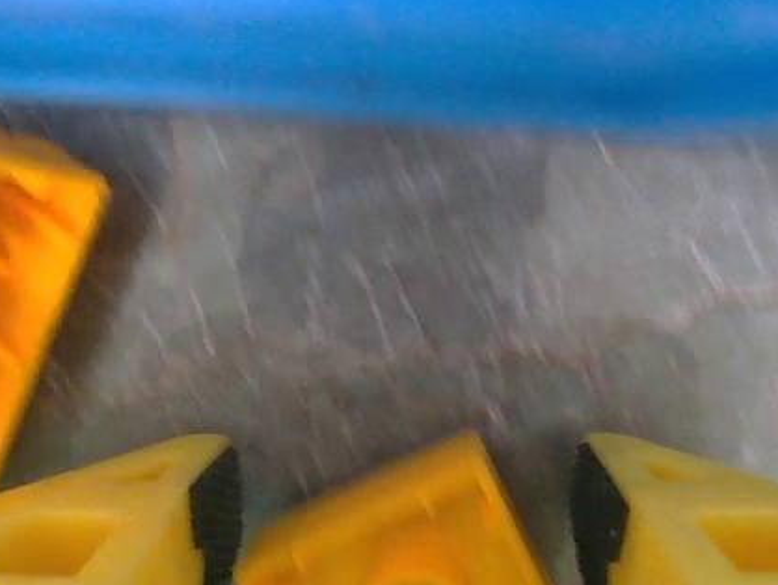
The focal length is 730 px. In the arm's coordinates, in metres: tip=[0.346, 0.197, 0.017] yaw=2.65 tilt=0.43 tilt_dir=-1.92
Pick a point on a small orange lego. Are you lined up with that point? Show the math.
Small orange lego: at (397, 582)
Where the gripper would land: (407, 467)
Offset right in the picture ≈ -0.001 m
Offset up in the picture ≈ -0.007 m
Picture right, in the arm's axes = (cos(yaw), sin(yaw)) = (cos(2.65), sin(2.65)) = (-0.882, 0.472)
Picture up, in the arm's axes = (-sin(yaw), cos(yaw)) = (-0.472, -0.882)
Move = offset right · picture right + offset up · picture up = -0.001 · (-0.882, 0.472) + (-0.007) · (-0.472, -0.882) = (0.004, 0.006) m
New position = tip + move = (0.346, 0.197) + (0.004, 0.006) = (0.350, 0.203) m
Distance to move = √(0.004² + 0.006²) = 0.007 m
Lined up (within 0.02 m)? 0.007 < 0.02, so yes
